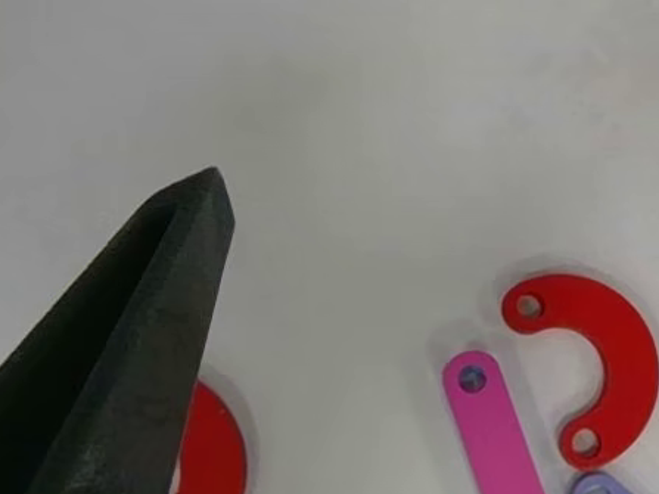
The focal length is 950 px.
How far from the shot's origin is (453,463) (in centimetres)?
32.3

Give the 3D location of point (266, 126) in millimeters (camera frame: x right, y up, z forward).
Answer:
(-21, 43, 350)

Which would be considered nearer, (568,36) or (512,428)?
(512,428)

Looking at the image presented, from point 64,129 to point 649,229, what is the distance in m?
0.210

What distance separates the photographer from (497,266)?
1.088ft

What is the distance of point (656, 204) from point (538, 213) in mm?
43

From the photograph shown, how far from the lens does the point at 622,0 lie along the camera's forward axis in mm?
342

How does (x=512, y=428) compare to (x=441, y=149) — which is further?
(x=441, y=149)

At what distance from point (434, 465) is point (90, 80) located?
18.2 centimetres

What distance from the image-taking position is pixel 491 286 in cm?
33.1

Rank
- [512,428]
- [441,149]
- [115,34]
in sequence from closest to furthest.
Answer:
[512,428] < [441,149] < [115,34]

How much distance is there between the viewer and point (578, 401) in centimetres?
32.1

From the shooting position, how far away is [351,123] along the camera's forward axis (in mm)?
347

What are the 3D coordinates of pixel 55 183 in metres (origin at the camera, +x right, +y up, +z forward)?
(-0.092, 0.022, 0.356)

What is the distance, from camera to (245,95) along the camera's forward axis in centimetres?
35.3

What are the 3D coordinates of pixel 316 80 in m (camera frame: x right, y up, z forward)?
(-0.003, 0.060, 0.351)

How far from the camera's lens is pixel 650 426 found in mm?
316

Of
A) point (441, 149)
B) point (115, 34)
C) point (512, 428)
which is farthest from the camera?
point (115, 34)

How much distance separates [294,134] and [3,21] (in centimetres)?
11.2

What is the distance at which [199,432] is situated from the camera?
12.88 inches

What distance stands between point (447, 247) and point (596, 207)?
0.182 ft

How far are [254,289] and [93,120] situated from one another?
8.4 cm
